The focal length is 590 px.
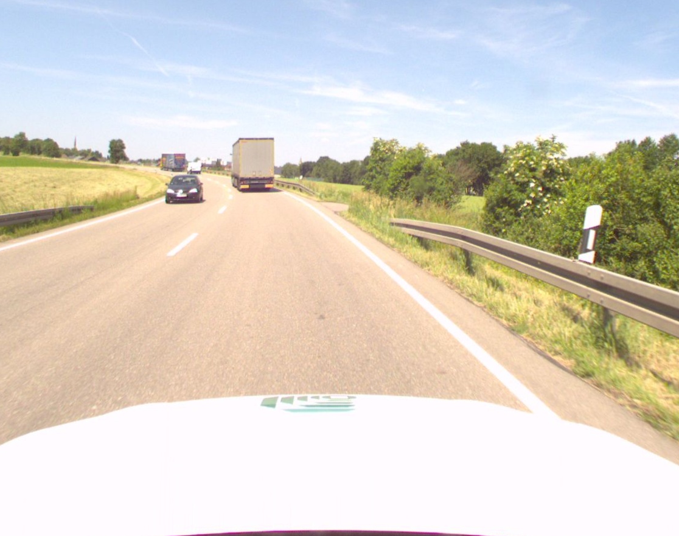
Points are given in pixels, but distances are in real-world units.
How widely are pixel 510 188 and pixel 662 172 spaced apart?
690 cm

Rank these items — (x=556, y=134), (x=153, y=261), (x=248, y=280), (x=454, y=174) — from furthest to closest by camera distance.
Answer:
(x=454, y=174)
(x=556, y=134)
(x=153, y=261)
(x=248, y=280)

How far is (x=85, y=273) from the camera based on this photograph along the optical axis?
9.21 metres

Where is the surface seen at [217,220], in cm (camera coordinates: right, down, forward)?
(-405, -155, 1906)

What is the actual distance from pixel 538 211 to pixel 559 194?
86cm

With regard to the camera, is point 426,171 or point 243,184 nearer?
point 426,171

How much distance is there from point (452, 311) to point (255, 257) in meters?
5.10

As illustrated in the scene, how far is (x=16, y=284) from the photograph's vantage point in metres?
8.26

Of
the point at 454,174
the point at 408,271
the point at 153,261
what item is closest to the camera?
the point at 408,271

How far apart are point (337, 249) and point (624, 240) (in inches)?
254

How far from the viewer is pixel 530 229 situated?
1784cm

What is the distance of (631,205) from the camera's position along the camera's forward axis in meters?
13.4

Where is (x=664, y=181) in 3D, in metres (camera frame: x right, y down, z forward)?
(6.34, -1.72, 11.96)

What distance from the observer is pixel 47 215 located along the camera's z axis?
57.8 ft

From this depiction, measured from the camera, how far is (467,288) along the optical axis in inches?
304

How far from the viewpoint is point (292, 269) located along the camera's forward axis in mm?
9539

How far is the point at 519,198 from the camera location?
61.7 feet

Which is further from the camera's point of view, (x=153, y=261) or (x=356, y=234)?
(x=356, y=234)

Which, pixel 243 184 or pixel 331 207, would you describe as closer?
pixel 331 207

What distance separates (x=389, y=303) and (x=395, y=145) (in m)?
30.2

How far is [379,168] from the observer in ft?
114

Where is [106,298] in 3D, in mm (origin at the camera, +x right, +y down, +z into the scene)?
(-2940, 363, 7341)

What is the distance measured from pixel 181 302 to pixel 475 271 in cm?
454
